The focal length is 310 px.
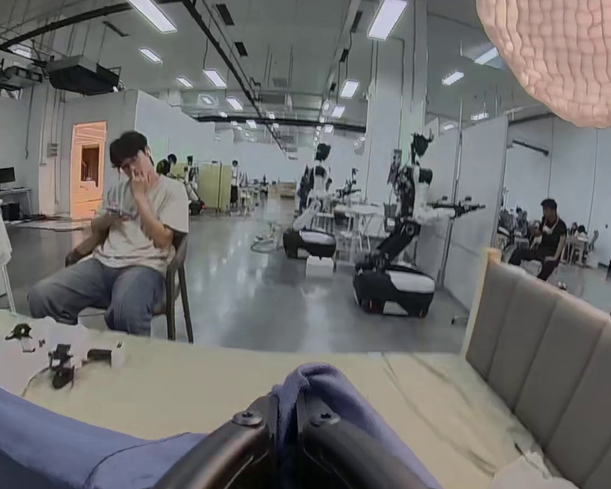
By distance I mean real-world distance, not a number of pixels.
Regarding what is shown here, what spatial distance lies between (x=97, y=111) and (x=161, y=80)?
71.78 inches

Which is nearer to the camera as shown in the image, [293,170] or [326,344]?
[326,344]

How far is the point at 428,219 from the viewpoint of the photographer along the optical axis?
240.3cm

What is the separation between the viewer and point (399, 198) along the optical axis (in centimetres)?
261.5

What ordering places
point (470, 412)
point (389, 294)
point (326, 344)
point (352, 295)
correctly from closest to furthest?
1. point (470, 412)
2. point (326, 344)
3. point (389, 294)
4. point (352, 295)

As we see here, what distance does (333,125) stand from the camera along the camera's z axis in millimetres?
7164

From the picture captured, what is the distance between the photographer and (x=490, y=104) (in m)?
6.849

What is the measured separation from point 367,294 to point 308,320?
0.548 meters

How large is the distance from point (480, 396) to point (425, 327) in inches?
67.42

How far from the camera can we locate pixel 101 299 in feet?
4.051

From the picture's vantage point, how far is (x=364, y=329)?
89.73 inches

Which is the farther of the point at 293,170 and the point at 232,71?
the point at 293,170

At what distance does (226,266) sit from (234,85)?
5879 millimetres

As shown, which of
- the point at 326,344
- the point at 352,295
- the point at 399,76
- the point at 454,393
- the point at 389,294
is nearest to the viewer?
the point at 454,393

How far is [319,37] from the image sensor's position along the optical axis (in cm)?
616.0

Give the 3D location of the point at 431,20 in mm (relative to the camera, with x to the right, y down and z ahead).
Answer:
(2652, -4722, 5193)

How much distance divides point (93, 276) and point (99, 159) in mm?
6835

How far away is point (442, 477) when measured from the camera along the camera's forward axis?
0.489 meters

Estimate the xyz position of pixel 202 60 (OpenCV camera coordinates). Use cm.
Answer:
(-242.8, -445.6, 648.6)

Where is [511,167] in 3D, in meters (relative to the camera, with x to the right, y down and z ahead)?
(5.441, -2.105, 7.043)

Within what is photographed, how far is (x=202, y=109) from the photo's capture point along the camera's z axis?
24.581 ft

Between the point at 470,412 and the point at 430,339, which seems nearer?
the point at 470,412

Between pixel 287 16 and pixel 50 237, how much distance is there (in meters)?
6.433
